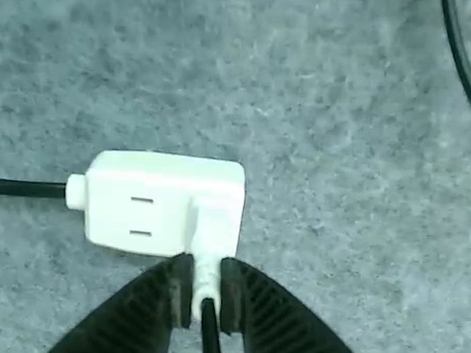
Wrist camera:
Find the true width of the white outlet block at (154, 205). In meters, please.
To fit around the white outlet block at (154, 205), the fingers should spread 0.033m.
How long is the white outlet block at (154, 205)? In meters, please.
Physically, the white outlet block at (154, 205) is about 0.056m in length.
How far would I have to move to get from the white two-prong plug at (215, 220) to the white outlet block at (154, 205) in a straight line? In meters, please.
The real-world distance between the white two-prong plug at (215, 220) and the white outlet block at (154, 205) is approximately 0.022m.
